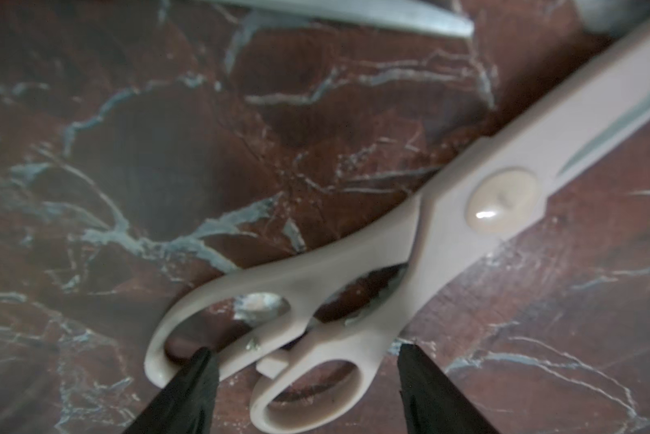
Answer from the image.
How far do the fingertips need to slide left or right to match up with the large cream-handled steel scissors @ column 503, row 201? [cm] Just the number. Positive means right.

4.6

